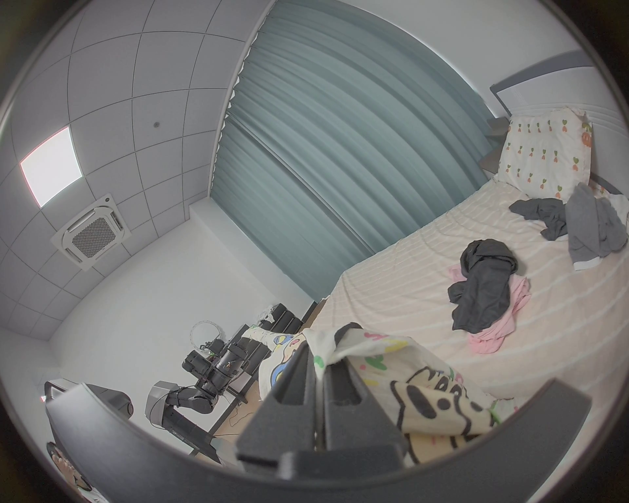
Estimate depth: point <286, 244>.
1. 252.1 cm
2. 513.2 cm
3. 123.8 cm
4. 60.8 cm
1.

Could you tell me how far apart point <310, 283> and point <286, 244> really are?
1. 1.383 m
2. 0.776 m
2.

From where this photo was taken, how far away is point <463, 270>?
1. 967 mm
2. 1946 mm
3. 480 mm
3.

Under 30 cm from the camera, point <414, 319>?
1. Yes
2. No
2.

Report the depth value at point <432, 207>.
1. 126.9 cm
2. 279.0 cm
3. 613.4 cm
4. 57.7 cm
1.

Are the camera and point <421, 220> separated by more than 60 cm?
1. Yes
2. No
1.

